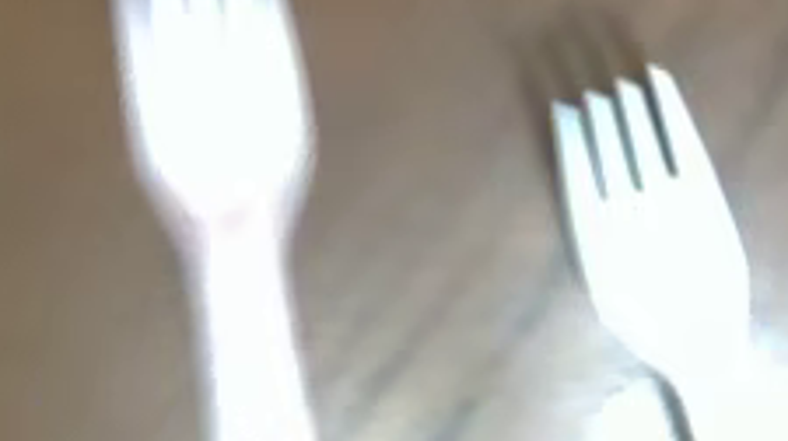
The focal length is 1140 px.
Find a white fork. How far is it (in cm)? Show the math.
Pixel: (642, 197)
Edges: (600, 315), (744, 260)
Apparent size = √((744 − 600)² + (315 − 260)²) = 154 px
True size ≈ 2.7 cm
Distance = focal length × true size / apparent size = 1140 × 2.7 / 154 = 20.0 cm
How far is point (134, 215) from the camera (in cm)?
20.4
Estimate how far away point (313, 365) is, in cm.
20.9
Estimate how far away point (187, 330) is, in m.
0.209
